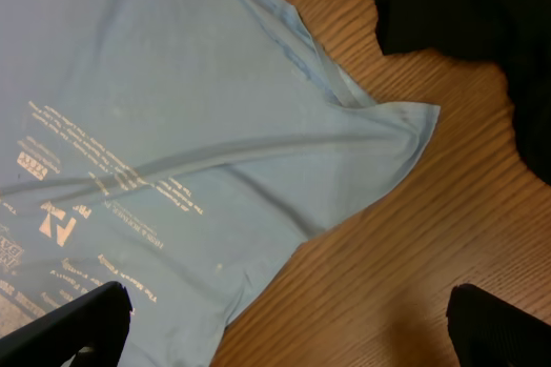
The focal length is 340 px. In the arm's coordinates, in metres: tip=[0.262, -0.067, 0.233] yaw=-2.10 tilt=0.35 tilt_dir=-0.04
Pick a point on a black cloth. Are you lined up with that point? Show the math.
Black cloth: at (549, 31)
Spot straight below the gripper: (332, 182)
Error right in the picture ~ 0.167 m
Error up in the picture ~ 0.127 m
Picture right, in the arm's axes = (cos(yaw), sin(yaw)) = (cos(-2.10), sin(-2.10)) = (-0.505, -0.863)
Picture up, in the arm's axes = (-sin(yaw), cos(yaw)) = (0.863, -0.505)
Move = error right * picture right + error up * picture up = 0.167 * (-0.505, -0.863) + 0.127 * (0.863, -0.505) = (0.025, -0.208) m
Goal = tip + move = (0.262, -0.067) + (0.025, -0.208) = (0.287, -0.275) m
Distance to move = sqrt(0.025**2 + (-0.208)**2) = 0.209 m
Lined up (within 0.02 m)? 0.209 >= 0.02, so no
